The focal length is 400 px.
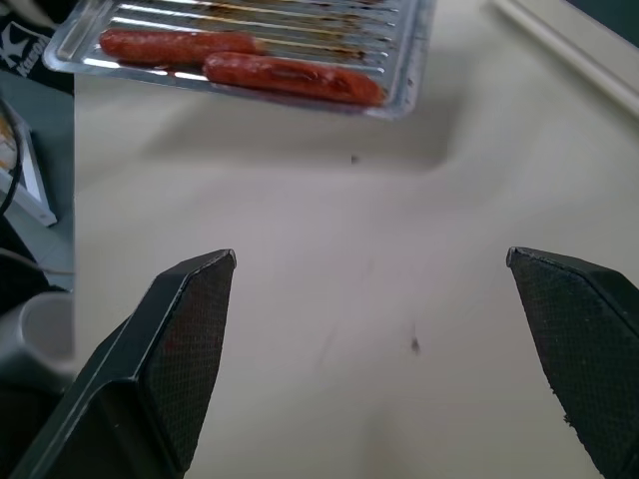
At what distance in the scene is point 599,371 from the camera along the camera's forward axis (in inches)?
2.70

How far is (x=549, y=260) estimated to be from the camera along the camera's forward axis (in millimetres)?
86

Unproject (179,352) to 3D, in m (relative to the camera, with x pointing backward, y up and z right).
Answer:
(-0.068, -0.020, -0.023)

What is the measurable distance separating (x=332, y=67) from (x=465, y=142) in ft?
0.324

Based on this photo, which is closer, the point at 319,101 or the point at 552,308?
the point at 552,308

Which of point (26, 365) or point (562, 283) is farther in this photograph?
point (26, 365)

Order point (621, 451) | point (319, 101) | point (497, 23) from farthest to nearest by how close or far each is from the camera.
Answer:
1. point (497, 23)
2. point (319, 101)
3. point (621, 451)

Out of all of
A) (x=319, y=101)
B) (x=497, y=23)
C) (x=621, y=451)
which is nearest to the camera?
(x=621, y=451)

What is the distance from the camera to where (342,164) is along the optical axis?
0.247 meters

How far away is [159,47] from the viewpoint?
8.49 inches

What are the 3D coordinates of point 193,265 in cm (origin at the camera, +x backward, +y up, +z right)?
(-8.4, -0.6, -2.6)

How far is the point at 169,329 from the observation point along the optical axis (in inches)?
2.56

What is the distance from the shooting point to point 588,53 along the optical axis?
0.784 feet

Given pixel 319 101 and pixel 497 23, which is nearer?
pixel 319 101

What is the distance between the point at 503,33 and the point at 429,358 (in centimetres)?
25.5

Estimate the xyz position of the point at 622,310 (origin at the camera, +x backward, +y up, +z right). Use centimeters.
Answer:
(-6.5, -1.2, 5.1)

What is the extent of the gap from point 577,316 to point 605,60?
23.0 cm

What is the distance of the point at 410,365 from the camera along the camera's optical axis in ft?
0.535

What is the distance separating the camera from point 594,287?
7.1cm

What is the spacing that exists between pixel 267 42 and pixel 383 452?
216mm

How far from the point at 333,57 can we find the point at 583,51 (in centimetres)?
15.8

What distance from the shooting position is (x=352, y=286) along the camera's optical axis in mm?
195

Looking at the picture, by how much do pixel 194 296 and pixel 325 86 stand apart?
0.502ft
